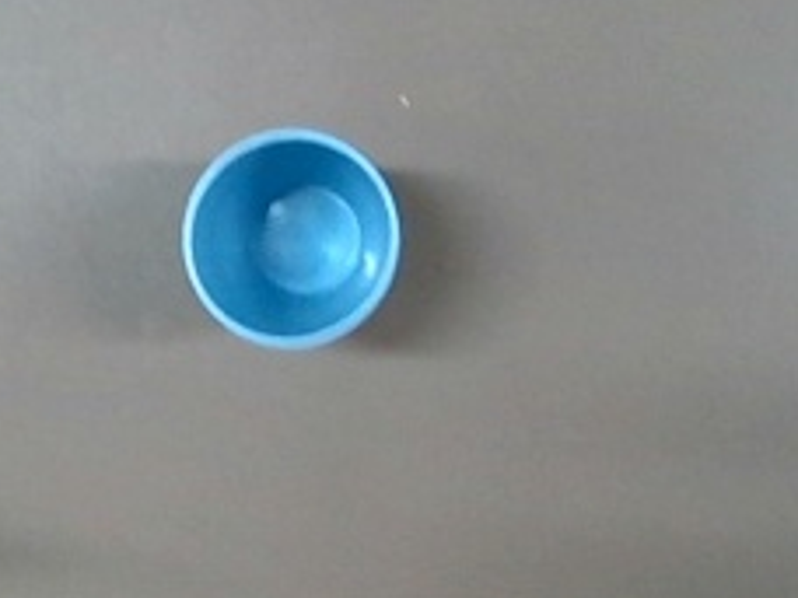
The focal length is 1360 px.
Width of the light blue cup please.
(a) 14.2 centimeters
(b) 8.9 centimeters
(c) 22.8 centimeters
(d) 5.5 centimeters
(b) 8.9 centimeters
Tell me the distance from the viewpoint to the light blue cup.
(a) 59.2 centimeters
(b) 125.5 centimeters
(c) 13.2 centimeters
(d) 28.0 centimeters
(a) 59.2 centimeters
